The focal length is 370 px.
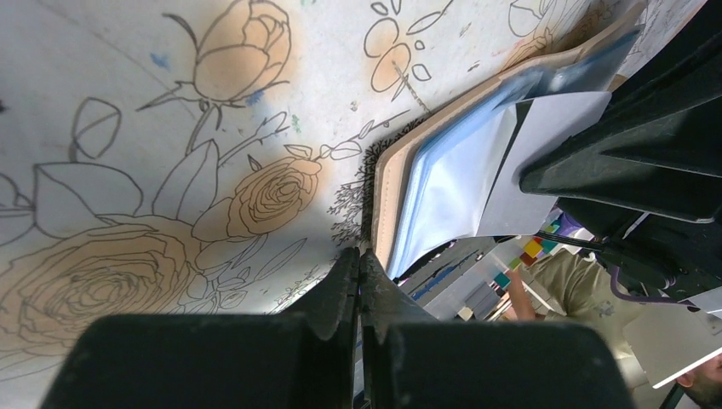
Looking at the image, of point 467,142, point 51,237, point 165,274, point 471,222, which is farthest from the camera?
point 471,222

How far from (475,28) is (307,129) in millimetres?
56

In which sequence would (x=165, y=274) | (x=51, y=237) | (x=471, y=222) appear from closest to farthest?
1. (x=51, y=237)
2. (x=165, y=274)
3. (x=471, y=222)

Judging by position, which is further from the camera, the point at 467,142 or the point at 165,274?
the point at 467,142

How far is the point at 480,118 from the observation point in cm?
12.8

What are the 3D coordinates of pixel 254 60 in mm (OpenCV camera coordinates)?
(-19, -26, 63)

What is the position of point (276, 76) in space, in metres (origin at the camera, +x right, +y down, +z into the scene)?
(-0.016, -0.025, 0.068)

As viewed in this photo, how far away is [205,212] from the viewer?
81 mm

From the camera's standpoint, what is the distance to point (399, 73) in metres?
0.092

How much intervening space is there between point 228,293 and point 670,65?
0.185 metres

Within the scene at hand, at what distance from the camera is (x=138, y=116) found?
2.22 inches

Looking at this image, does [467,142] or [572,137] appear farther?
[572,137]

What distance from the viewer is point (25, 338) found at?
0.235 ft

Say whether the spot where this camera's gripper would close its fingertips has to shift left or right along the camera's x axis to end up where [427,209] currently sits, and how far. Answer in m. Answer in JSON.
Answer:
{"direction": "right", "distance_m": 0.028}

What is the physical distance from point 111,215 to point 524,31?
0.129 meters

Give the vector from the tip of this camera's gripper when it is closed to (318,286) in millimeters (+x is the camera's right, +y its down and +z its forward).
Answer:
(-10, 3, -49)

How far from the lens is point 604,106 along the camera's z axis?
5.83 inches

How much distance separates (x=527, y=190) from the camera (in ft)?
0.568

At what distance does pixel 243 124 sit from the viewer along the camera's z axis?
0.071 meters

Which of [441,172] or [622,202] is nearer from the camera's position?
[441,172]

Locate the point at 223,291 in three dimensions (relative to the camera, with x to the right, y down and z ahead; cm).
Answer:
(-4.1, 2.5, 10.8)

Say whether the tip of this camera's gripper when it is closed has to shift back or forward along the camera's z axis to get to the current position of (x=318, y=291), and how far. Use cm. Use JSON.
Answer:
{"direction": "back", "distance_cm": 5.4}

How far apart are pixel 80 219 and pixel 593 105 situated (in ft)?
0.557

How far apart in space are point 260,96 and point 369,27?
2.7 centimetres

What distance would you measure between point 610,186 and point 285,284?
15.0 centimetres

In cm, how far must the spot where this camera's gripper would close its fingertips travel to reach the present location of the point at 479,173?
6.2

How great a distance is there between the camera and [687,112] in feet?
0.447
